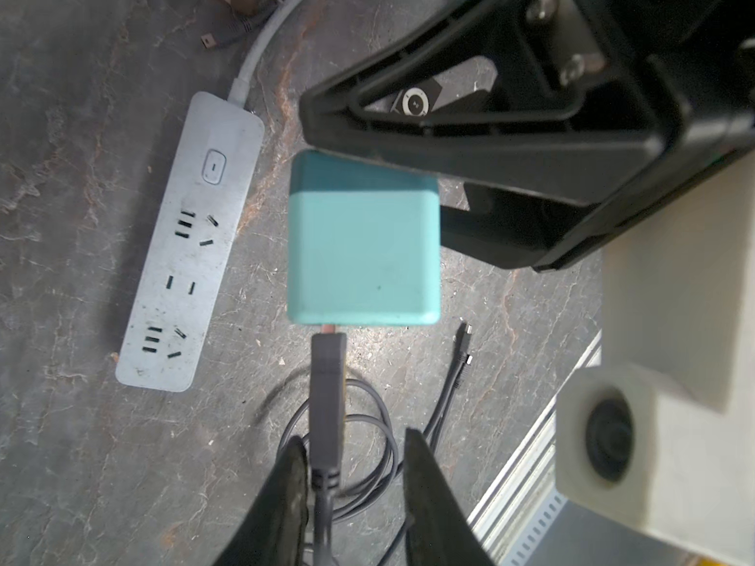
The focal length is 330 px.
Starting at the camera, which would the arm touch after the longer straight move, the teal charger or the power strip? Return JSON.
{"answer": "the power strip"}
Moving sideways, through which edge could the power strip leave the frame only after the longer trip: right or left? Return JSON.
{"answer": "right"}
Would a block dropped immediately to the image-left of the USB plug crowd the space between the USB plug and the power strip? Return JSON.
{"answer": "yes"}
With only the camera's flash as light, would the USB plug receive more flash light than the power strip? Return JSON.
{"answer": "yes"}
